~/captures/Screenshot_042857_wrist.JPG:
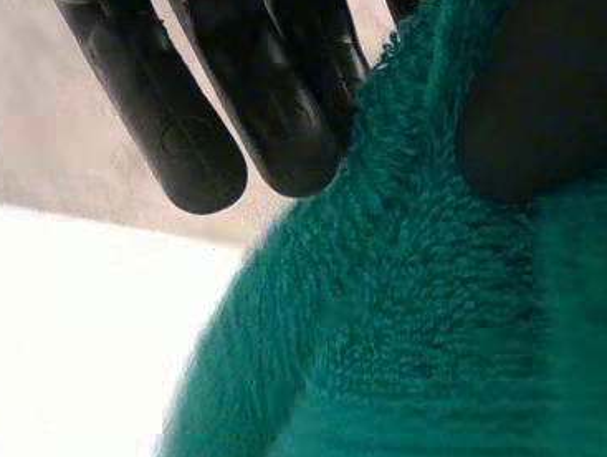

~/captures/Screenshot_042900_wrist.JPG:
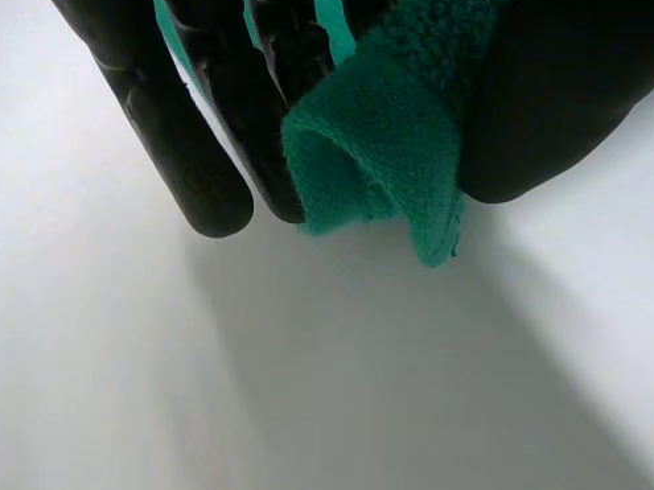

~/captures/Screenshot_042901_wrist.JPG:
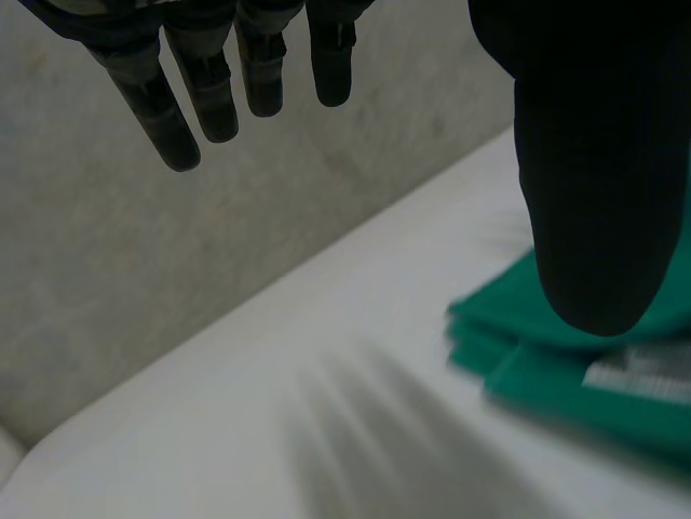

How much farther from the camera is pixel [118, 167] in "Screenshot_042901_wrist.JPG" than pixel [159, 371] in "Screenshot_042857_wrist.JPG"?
13.7 cm.
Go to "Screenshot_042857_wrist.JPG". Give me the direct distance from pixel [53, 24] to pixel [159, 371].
32.8 cm.
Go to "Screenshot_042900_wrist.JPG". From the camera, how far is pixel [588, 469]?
13.5 cm.
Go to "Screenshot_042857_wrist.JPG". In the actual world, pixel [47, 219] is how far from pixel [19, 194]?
3.3 cm.
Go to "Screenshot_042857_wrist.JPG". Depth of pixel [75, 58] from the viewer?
59.3 cm.
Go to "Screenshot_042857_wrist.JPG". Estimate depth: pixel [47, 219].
60.4 cm.
